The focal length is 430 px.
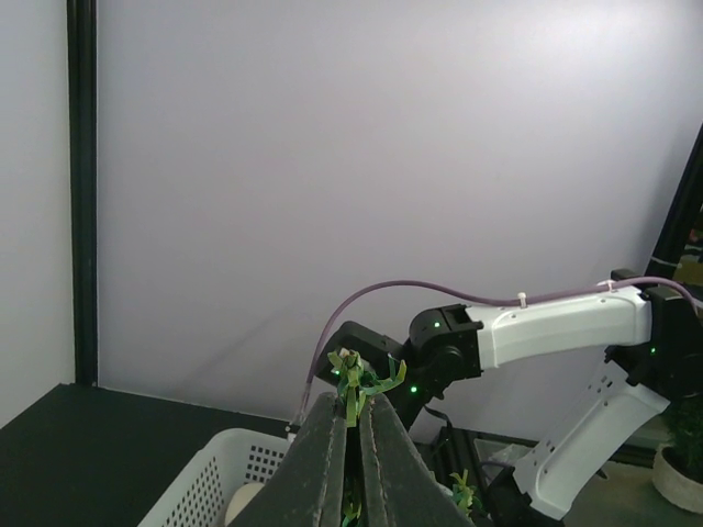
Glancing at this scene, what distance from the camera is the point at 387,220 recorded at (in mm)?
759

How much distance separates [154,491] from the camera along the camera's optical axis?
0.62m

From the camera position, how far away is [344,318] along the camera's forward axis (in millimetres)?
816

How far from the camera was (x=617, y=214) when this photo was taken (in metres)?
0.74

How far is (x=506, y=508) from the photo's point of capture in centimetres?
52.5

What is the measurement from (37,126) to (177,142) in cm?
19.8

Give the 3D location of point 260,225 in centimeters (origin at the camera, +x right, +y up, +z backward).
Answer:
(-16.5, 7.3, -77.3)

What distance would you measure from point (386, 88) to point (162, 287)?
0.54 meters

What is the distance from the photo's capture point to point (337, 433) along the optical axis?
7.5 centimetres

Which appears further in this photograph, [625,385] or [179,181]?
[179,181]

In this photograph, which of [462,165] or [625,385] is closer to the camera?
[625,385]

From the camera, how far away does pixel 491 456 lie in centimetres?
81.0

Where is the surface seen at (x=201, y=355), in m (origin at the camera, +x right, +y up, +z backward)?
(-0.300, -0.176, -0.853)

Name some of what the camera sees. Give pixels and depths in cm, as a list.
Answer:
- pale green sprig [354,376]: 10.4 cm

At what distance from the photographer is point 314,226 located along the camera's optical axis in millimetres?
769

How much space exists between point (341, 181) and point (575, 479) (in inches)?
21.32

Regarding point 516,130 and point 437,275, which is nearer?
point 516,130

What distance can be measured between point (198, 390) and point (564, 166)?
2.640ft
